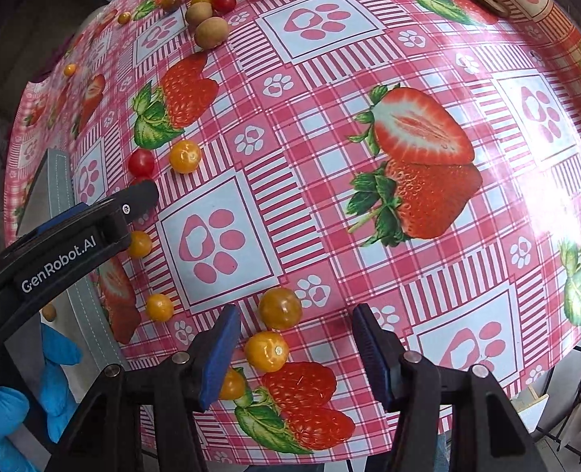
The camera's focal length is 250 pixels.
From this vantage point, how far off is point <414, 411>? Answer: 4.7 centimeters
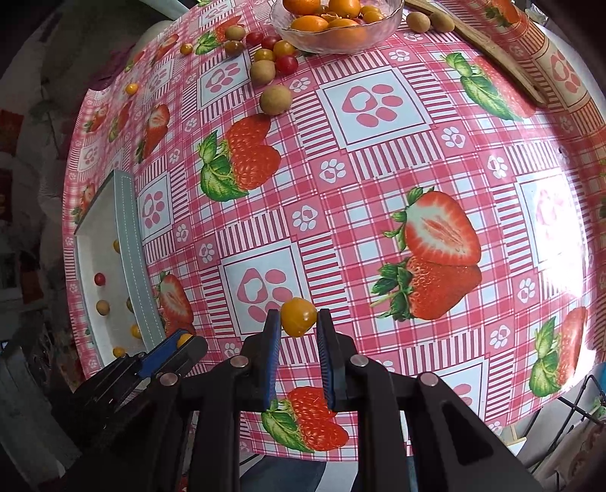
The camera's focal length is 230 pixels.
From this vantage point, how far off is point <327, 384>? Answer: 7.1 centimeters
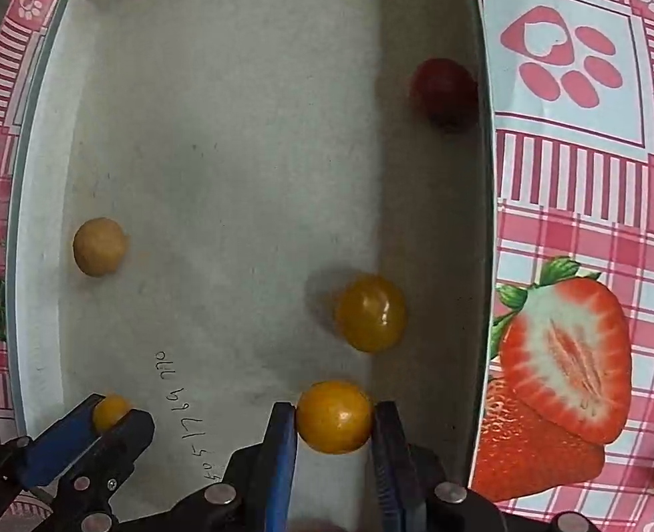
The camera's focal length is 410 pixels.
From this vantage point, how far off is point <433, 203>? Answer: 13.2 centimeters
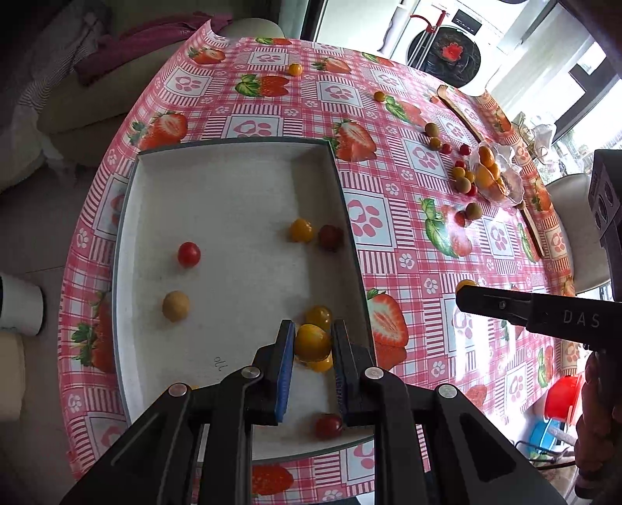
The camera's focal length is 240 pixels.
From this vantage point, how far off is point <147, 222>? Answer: 19.9 centimeters
